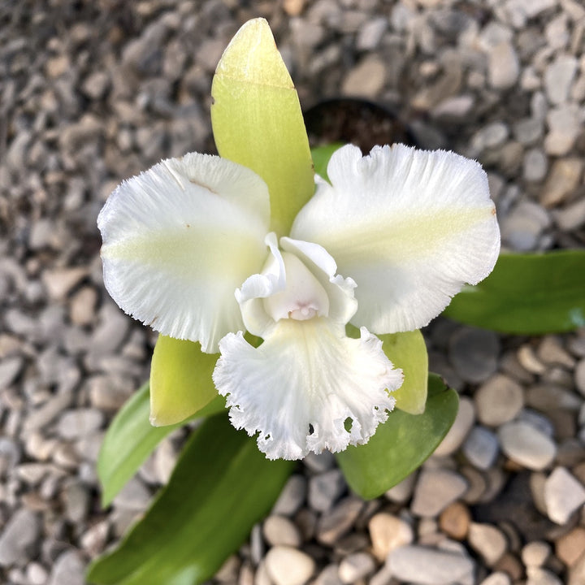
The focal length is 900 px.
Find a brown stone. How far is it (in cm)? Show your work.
Location: (561, 181)
Endpoints: (544, 205), (577, 158)
Apparent size = sqrt((577 - 544)^2 + (205 - 158)^2) = 57 px
Real size: about 2.8 cm
Depth = focal length * real size / apparent size = 900 * 2.8 / 57 = 44.2 cm
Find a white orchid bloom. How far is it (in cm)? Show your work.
Location: (296, 278)
Endpoints: (111, 294), (495, 262)
Apparent size = sqrt((495 - 111)^2 + (294 - 262)^2) = 385 px
Real size: about 11.4 cm
Depth = focal length * real size / apparent size = 900 * 11.4 / 385 = 26.6 cm
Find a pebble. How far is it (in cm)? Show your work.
Location: (526, 444)
Endpoints: (499, 428), (552, 461)
Apparent size = sqrt((552 - 499)^2 + (461 - 428)^2) = 62 px
Real size: about 2.6 cm
Depth = focal length * real size / apparent size = 900 * 2.6 / 62 = 37.7 cm
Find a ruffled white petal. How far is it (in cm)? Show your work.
Location: (403, 231)
Endpoints: (317, 190), (491, 270)
Apparent size = sqrt((491 - 317)^2 + (270 - 190)^2) = 192 px
Real size: about 5.7 cm
Depth = focal length * real size / apparent size = 900 * 5.7 / 192 = 26.7 cm
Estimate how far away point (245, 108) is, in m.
0.274
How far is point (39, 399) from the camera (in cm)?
47.8
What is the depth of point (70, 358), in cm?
48.8
